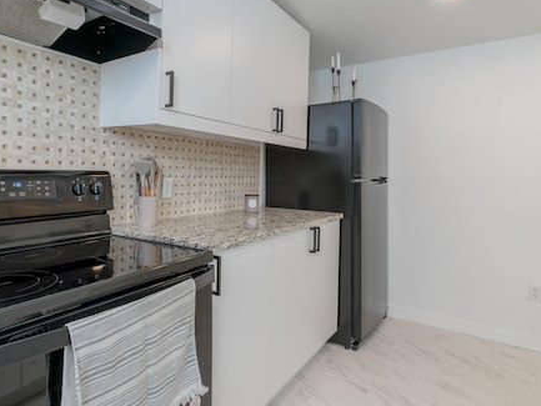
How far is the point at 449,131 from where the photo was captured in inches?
113

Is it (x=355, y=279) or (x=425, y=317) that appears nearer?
(x=355, y=279)

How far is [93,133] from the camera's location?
4.71ft

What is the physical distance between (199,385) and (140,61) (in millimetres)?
1129

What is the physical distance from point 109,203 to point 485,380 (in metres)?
2.25

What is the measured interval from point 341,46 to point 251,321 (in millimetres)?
2154

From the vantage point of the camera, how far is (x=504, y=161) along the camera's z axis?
273 cm

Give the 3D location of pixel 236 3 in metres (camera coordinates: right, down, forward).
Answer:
(-0.16, -0.91, 1.66)

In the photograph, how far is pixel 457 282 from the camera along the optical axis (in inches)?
114

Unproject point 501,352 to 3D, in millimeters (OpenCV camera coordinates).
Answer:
(1498, 980, 2618)

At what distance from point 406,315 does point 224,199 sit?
1811 mm

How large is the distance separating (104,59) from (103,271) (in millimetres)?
937

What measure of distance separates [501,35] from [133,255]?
2.79 m

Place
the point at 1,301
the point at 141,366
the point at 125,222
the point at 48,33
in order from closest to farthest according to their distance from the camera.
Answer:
the point at 1,301, the point at 141,366, the point at 48,33, the point at 125,222

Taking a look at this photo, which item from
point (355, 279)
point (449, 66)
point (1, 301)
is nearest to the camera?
point (1, 301)

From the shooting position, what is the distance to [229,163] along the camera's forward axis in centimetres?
234

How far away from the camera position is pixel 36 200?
114 centimetres

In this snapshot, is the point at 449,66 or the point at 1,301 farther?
the point at 449,66

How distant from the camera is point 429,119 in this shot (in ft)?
9.64

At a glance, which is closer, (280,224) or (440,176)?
(280,224)

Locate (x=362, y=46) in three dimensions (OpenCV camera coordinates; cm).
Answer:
(67, -115, 277)

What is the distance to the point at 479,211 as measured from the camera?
2.81 meters

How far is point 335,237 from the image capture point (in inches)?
92.5
